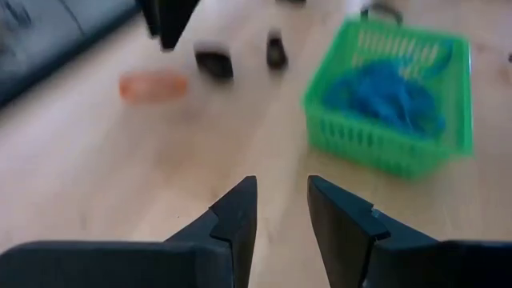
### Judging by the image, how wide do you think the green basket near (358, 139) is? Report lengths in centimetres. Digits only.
11.2

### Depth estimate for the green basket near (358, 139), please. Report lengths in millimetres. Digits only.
194

